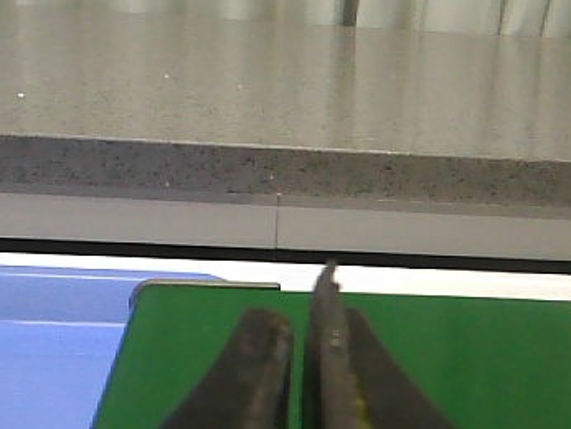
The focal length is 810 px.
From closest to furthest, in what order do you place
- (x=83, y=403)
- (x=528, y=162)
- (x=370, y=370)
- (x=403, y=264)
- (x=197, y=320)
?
(x=370, y=370), (x=197, y=320), (x=83, y=403), (x=528, y=162), (x=403, y=264)

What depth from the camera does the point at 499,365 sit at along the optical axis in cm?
38.7

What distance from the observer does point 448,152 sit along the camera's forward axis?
615 mm

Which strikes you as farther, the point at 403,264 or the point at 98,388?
the point at 403,264

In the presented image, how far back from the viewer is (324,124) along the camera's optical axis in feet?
2.21

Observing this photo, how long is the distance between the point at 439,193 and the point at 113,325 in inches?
10.30

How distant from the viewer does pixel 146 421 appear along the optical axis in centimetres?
33.5

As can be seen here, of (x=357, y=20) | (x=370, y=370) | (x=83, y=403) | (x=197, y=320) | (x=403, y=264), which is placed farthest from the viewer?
(x=357, y=20)

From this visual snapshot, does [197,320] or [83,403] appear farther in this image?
[83,403]

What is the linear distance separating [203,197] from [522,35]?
728mm

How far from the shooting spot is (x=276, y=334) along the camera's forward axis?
108mm

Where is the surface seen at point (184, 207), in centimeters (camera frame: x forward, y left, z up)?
(62.7, 7.8, 0.6)

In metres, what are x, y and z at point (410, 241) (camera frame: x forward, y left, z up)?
(0.639, -0.099, -0.021)

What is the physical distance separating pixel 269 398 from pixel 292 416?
0.18 m

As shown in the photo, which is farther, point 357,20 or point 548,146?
point 357,20

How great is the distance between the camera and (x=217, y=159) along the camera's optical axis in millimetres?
608

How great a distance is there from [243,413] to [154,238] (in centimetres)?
56.1

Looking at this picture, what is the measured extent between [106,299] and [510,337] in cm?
26.1

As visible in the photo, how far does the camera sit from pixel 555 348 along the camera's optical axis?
403 millimetres

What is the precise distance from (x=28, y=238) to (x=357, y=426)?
59.2 cm

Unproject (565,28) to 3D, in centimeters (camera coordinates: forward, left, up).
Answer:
(118.1, -41.4, 27.5)

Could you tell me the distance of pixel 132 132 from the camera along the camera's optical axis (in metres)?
0.62

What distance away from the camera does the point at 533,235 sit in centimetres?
63.6
